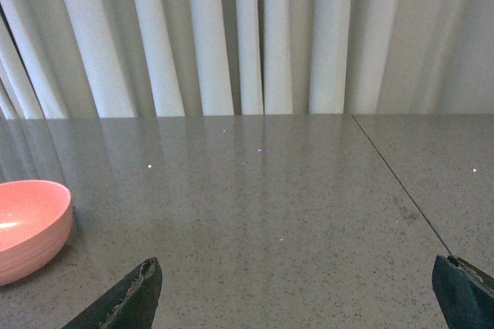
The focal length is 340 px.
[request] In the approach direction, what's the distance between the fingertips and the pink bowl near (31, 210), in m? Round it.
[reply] 0.23
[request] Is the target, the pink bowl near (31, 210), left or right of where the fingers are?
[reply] left
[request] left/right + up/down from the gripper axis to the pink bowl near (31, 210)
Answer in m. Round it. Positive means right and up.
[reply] (-0.26, -0.14)
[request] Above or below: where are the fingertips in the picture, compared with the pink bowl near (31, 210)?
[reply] below
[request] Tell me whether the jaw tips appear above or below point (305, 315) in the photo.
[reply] above
